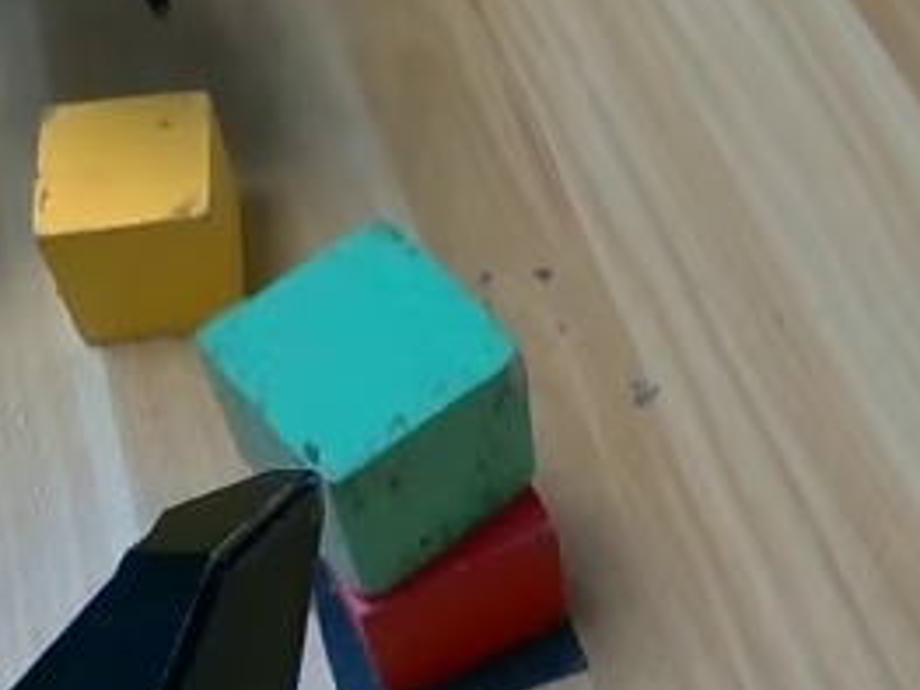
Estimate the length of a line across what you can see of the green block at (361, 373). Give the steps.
Physical size ≈ 5.4 cm
Edges: (289, 274), (472, 526)
Apparent size = √((472 - 289)² + (526 - 274)²) = 311 px
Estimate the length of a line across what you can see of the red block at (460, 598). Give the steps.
Physical size ≈ 4.0 cm
Edges: (365, 643), (559, 553)
Apparent size = √((559 - 365)² + (643 - 553)²) = 214 px
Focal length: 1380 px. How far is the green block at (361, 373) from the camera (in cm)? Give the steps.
Distance from the camera = focal length · physical size / apparent size = 1380 · 5.4 / 311 = 24.0 cm
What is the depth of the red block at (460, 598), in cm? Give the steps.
Distance from the camera = focal length · physical size / apparent size = 1380 · 4.0 / 214 = 25.8 cm
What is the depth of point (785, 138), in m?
0.359
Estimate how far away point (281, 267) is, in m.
0.340
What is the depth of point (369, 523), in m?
0.229
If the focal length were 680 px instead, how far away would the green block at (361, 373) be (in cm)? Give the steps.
Distance from the camera = focal length · physical size / apparent size = 680 · 5.4 / 311 = 11.8 cm
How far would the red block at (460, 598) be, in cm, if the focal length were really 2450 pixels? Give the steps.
Distance from the camera = focal length · physical size / apparent size = 2450 · 4.0 / 214 = 45.8 cm
